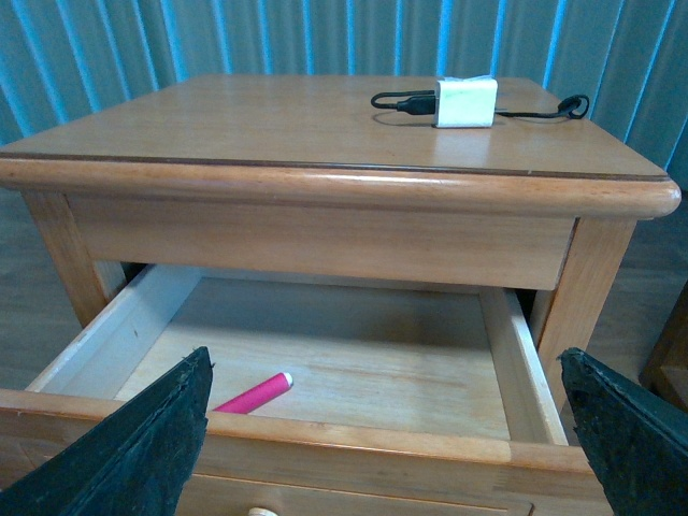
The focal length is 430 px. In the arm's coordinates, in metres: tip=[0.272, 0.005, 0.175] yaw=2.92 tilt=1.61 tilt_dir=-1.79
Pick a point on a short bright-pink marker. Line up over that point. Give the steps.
Short bright-pink marker: pixel (255, 393)
Going straight down, the gripper lands: below the picture
Error right in the picture: about -0.093 m
Error up in the picture: about 0.197 m
Picture right, in the arm's axes = (cos(yaw), sin(yaw)) = (cos(2.92), sin(2.92)) = (-0.976, 0.220)
Picture up, in the arm's axes = (-sin(yaw), cos(yaw)) = (-0.220, -0.976)
Move = error right * picture right + error up * picture up = -0.093 * (-0.976, 0.220) + 0.197 * (-0.220, -0.976) = (0.047, -0.213) m
Target = tip + move = (0.272, 0.005) + (0.047, -0.213) = (0.319, -0.208) m
Length of the move = sqrt(0.047^2 + (-0.213)^2) = 0.218 m
Already lined up (within 0.02 m)? 0.218 >= 0.02, so no
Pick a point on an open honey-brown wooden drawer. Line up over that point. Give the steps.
Open honey-brown wooden drawer: pixel (515, 355)
Going straight down, the gripper lands: below the picture
Error right in the picture: about 0.123 m
Error up in the picture: about 0.189 m
Picture right, in the arm's axes = (cos(yaw), sin(yaw)) = (cos(2.92), sin(2.92)) = (-0.976, 0.220)
Picture up, in the arm's axes = (-sin(yaw), cos(yaw)) = (-0.220, -0.976)
Move = error right * picture right + error up * picture up = 0.123 * (-0.976, 0.220) + 0.189 * (-0.220, -0.976) = (-0.162, -0.157) m
Target = tip + move = (0.272, 0.005) + (-0.162, -0.157) = (0.110, -0.152) m
Length of the move = sqrt((-0.162)^2 + (-0.157)^2) = 0.226 m
Already lined up (within 0.02 m)? 0.226 >= 0.02, so no
